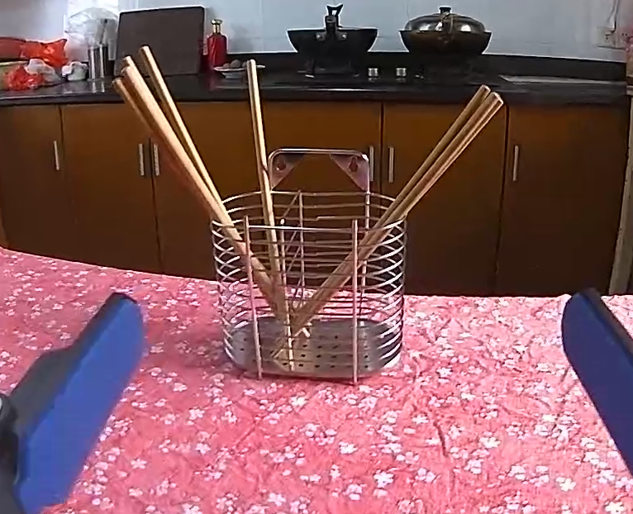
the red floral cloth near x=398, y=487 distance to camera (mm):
292
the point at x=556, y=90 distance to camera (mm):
1403
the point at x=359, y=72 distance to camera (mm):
1624
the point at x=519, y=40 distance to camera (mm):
1789
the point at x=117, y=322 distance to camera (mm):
106
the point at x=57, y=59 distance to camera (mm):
2000
